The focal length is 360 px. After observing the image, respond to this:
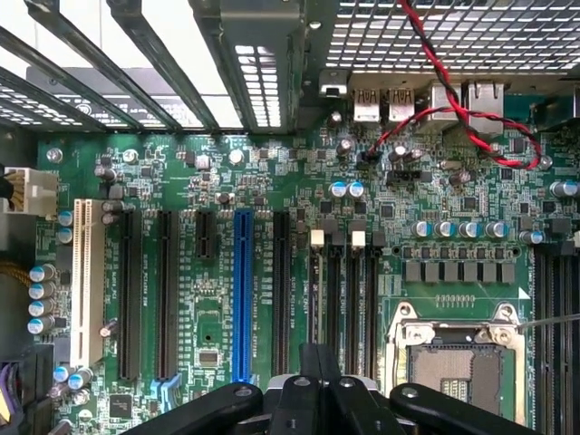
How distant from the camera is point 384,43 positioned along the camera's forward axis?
0.456ft

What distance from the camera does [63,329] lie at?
0.194m

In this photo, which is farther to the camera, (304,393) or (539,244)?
(539,244)

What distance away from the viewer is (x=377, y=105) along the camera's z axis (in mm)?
181

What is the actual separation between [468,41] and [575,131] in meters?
0.112

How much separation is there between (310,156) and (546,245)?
134 millimetres

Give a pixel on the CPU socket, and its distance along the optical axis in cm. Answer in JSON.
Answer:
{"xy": [453, 362], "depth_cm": 19.3}

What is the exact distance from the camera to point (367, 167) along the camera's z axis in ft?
0.645

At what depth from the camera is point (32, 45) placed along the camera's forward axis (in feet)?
0.347

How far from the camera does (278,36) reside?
0.097 metres

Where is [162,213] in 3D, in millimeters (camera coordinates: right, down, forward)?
(-66, -4, 186)

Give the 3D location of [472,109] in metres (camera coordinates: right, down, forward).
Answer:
(0.087, -0.053, 0.167)

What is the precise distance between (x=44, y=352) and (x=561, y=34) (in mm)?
275

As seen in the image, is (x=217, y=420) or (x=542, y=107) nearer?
(x=217, y=420)

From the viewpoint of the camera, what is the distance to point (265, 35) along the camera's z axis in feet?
0.318

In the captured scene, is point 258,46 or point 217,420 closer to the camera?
point 217,420

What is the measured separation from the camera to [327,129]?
197 mm

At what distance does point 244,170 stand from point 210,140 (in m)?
0.025

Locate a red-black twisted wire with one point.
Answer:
(456, 108)
